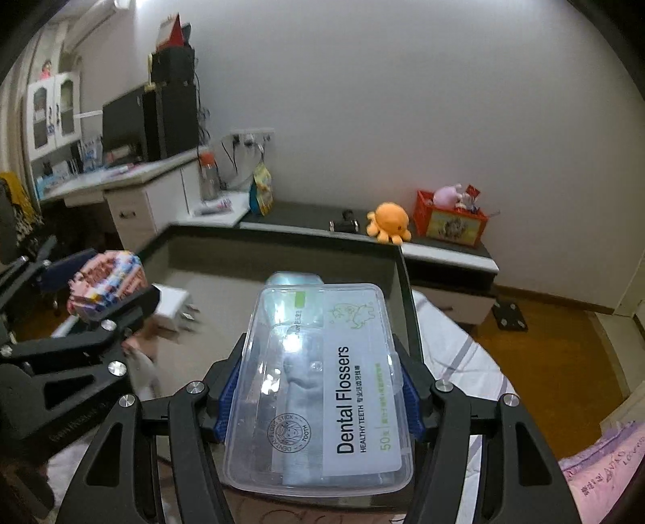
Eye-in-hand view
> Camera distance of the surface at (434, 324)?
22.7 centimeters.
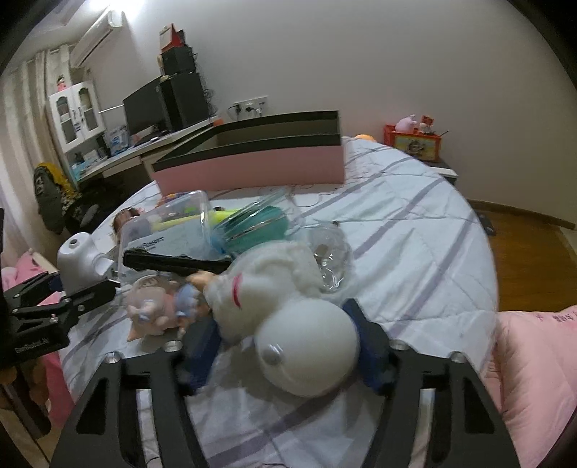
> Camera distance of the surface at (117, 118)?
145.0 centimeters.
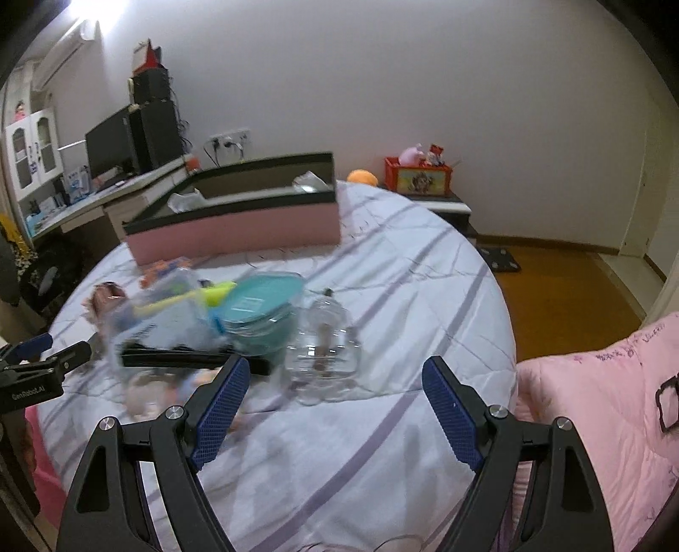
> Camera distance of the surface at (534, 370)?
30.1 centimeters.
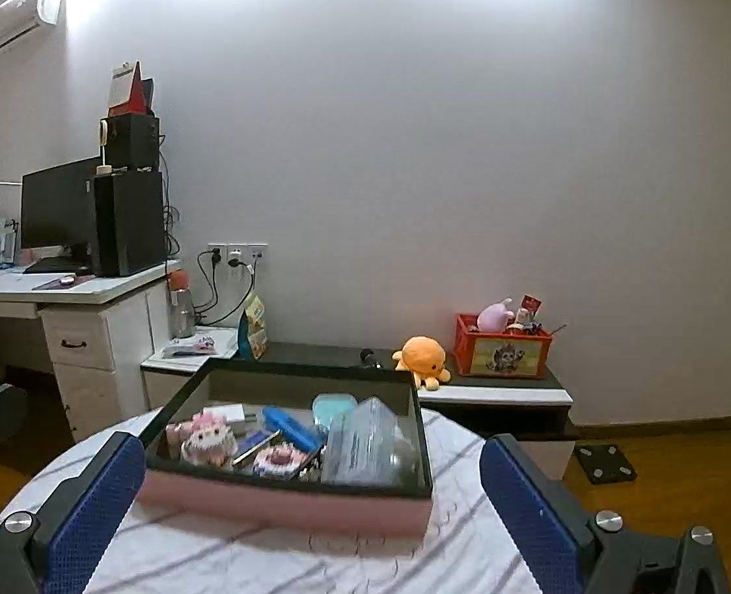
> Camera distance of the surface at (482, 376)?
132.5 centimeters.
